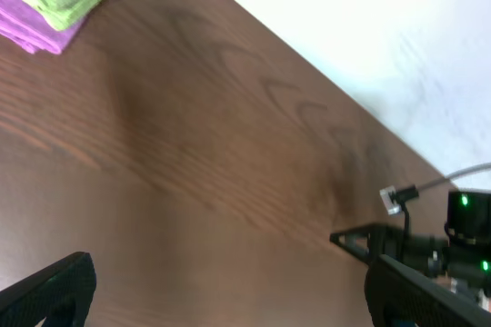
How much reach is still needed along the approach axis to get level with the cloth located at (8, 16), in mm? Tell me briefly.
Estimated 278 mm.

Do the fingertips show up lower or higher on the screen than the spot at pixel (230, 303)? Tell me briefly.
The fingertips are higher in the picture.

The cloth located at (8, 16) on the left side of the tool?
Yep

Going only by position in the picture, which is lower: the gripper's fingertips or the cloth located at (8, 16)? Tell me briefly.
The gripper's fingertips are lower in the picture.

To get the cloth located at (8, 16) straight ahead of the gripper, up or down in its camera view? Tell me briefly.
Move up in the image.

